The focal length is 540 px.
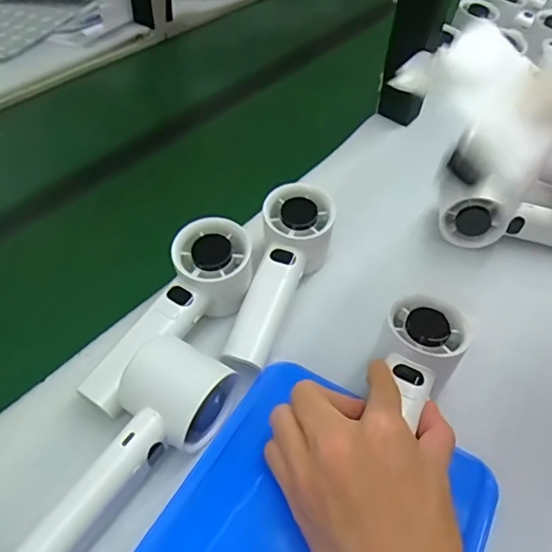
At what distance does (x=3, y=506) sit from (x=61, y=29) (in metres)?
0.653

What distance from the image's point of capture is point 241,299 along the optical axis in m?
0.411

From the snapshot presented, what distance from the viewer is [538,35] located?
73.2 cm

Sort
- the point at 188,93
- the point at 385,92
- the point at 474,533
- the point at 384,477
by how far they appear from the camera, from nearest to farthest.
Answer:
1. the point at 384,477
2. the point at 474,533
3. the point at 385,92
4. the point at 188,93

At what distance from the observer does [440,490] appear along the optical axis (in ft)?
0.862

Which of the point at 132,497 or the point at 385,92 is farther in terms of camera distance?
the point at 385,92

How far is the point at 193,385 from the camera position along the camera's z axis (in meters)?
0.334

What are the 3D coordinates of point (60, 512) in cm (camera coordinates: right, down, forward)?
(-12.0, 13.2, 29.9)

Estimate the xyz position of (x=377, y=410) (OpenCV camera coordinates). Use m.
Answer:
(0.052, 0.069, 0.278)

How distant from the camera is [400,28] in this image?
573 millimetres

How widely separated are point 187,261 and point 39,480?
6.74 inches

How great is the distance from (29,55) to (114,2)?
0.174 m

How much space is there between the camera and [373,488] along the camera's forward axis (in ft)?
0.836

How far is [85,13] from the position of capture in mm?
756

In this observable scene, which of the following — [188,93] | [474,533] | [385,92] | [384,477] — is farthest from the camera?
[188,93]

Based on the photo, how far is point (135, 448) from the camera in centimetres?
31.0

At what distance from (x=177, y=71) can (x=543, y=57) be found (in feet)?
1.716

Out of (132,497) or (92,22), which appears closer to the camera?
(132,497)

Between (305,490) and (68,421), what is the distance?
0.170 metres

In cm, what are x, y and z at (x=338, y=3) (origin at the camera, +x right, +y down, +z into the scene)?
(12.4, -53.8, 106.1)

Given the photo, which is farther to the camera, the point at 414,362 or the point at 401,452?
the point at 414,362

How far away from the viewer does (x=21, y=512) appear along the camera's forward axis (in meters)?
0.309

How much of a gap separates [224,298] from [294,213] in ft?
0.312
